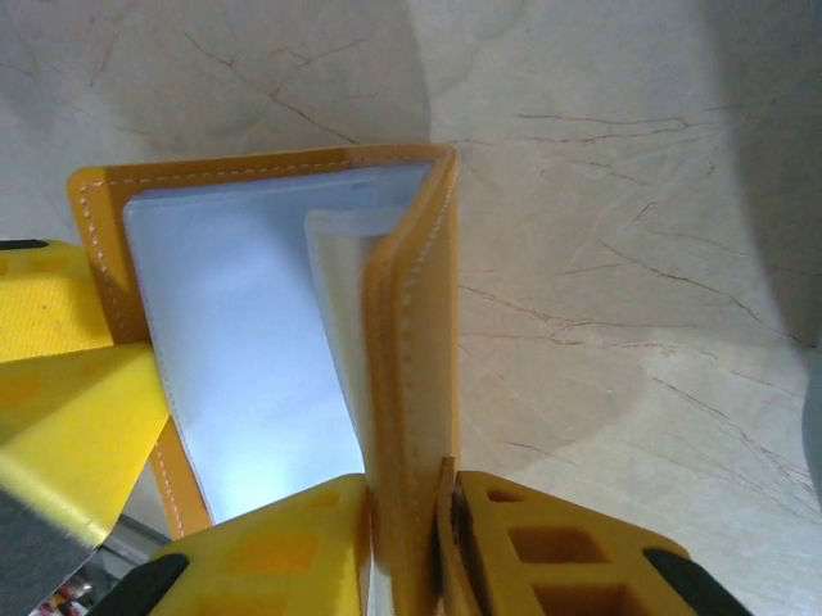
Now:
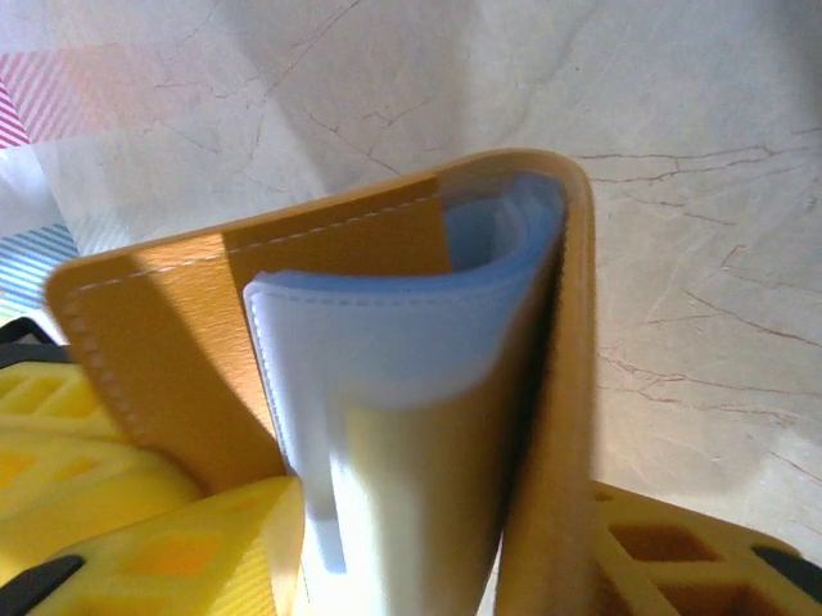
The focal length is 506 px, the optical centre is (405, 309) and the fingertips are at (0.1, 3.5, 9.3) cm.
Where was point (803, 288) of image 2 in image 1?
[696, 238]
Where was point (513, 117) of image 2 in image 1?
[456, 70]
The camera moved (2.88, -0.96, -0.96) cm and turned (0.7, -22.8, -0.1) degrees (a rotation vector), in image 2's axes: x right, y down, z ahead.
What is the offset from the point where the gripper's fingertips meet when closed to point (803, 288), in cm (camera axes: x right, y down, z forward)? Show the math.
In image 1: (696, 238)
Lens distortion: small
Corrected for the turn = (696, 238) rotated by (-0.7, 22.8, 0.1) degrees = (1068, 216)
Parallax in x = 1068 − 803 = 265 px
Pixels from centre = 1068 − 405 = 663 px
Depth = (focal length × move right − pixels from centre × move ahead) ÷ parallax = (506 × 2.88 − 663 × (-0.96)) ÷ 265 = (1457.28 − (-636.48)) ÷ 265 = 2093.76 ÷ 265 = 7.9 cm
Right of the camera = (x − centre x) × depth ÷ focal length = (803 − 405) × 7.9 ÷ 506 = 6.2 cm
Down from the camera = (y − centre y) × depth ÷ focal length = (288 − 309) × 7.9 ÷ 506 = -0.3 cm
Offset = (right, down, depth) − fingertips = (6.2, -0.3, 7.9) − (0.1, 3.5, 9.3) = (6.1, -3.8, -1.4) cm
Between the fingers? no
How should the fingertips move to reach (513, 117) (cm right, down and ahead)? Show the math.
In image 1: (456, 70)
Lens distortion: small
Corrected for the turn = (456, 70) rotated by (-0.7, 22.8, 0.1) degrees = (680, 47)
Parallax in x = 680 − 513 = 167 px
Pixels from centre = 680 − 405 = 275 px
Depth = (focal length × move right − pixels from centre × move ahead) ÷ parallax = (506 × 2.88 − 275 × (-0.96)) ÷ 167 = (1457.28 − (-264)) ÷ 167 = 1721.28 ÷ 167 = 10.3 cm
Right of the camera = (x − centre x) × depth ÷ focal length = (513 − 405) × 10.3 ÷ 506 = 2.2 cm
Down from the camera = (y − centre y) × depth ÷ focal length = (117 − 309) × 10.3 ÷ 506 = -3.9 cm
Offset = (right, down, depth) − fingertips = (2.2, -3.9, 10.3) − (0.1, 3.5, 9.3) = (2.1, -7.4, 1.0) cm
Between the fingers? no
